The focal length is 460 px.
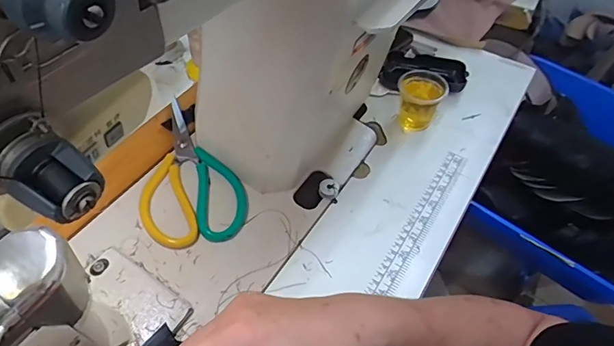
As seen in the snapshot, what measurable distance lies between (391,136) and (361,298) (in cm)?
29.9

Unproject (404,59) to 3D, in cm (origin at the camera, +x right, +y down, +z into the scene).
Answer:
(13.5, -15.7, 63.5)

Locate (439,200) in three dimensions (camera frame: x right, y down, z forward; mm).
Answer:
(147, 30, 506)

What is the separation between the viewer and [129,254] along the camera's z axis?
43.8cm

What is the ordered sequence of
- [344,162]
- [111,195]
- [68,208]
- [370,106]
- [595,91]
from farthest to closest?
[595,91]
[370,106]
[344,162]
[111,195]
[68,208]

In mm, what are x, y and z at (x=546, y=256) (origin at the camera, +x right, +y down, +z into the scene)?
(420, 147, 801)

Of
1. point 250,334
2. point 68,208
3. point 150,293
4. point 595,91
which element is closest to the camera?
point 68,208

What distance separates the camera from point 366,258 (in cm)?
46.0

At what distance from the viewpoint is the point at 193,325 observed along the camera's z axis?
1.356 ft

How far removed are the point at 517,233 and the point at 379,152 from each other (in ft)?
1.332

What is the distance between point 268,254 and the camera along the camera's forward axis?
0.458 meters

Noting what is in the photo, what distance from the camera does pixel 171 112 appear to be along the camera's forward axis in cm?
53.1

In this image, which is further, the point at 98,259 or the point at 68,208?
the point at 98,259

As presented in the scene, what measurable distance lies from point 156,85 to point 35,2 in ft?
1.754

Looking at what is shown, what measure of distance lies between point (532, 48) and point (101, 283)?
5.322 feet

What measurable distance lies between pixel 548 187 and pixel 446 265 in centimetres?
43.0

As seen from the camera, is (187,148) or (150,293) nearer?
(150,293)

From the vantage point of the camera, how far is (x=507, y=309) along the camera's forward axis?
370 millimetres

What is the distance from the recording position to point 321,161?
520mm

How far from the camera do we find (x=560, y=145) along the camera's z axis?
2.820ft

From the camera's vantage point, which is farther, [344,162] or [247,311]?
[344,162]

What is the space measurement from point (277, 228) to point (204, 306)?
0.106 m

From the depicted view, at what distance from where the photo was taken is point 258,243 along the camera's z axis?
0.463 metres
